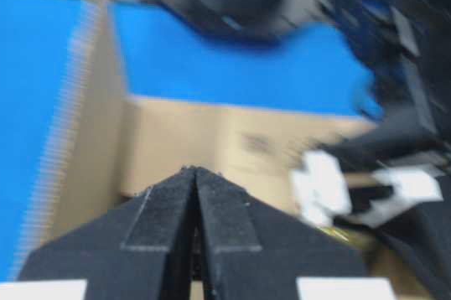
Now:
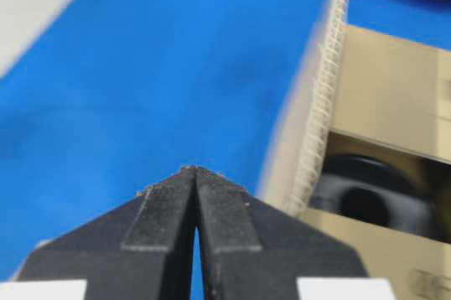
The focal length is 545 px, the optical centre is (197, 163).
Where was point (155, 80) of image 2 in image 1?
[23, 168]
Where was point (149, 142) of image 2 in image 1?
[19, 229]
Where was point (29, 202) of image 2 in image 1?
out of view
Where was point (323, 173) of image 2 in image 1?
hidden
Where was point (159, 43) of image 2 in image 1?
[25, 131]
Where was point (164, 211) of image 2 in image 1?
on the gripper
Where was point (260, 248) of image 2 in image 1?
on the gripper
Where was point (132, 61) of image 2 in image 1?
[0, 152]
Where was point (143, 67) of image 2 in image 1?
[11, 157]
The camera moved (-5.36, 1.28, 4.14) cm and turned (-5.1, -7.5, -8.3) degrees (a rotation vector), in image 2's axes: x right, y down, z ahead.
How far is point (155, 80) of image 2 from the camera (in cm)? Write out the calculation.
In image 1: (23, 168)
Lens distortion: small
Corrected for the turn = (23, 168) rotated by (5.1, 7.5, 8.3) degrees = (103, 101)
Shift in x = 103 - 155 = -52 px
Pixels from centre = 103 - 197 = -94 px
Depth = (focal length · move right - pixels from centre · move ahead) / shift = (545 · (-5.36) - (-94) · 4.14) / (-52) = (-2921.2 - (-389.16)) / (-52) = -2532.04 / (-52) = 48.7 cm
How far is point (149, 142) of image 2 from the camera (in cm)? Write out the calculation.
In image 1: (19, 229)
Lens distortion: small
Corrected for the turn = (19, 229) rotated by (5.1, 7.5, 8.3) degrees = (92, 159)
Shift in x = 92 - 149 = -57 px
Pixels from centre = 92 - 197 = -105 px
Depth = (focal length · move right - pixels from centre · move ahead) / shift = (545 · (-5.36) - (-105) · 4.14) / (-57) = (-2921.2 - (-434.7)) / (-57) = -2486.5 / (-57) = 43.6 cm
